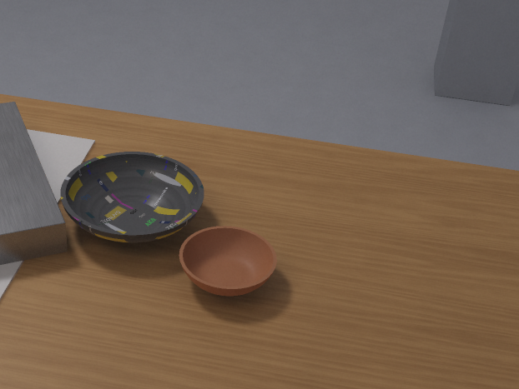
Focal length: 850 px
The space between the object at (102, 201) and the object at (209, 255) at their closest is 1 cm.
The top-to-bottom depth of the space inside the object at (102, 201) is 3 cm.
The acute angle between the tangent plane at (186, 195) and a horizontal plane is 43 degrees.
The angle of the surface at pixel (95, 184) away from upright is 52 degrees.
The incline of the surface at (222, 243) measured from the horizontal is 52 degrees.
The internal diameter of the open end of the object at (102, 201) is 12 cm.
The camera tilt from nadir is 54 degrees.
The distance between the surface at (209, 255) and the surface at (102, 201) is 12 cm.
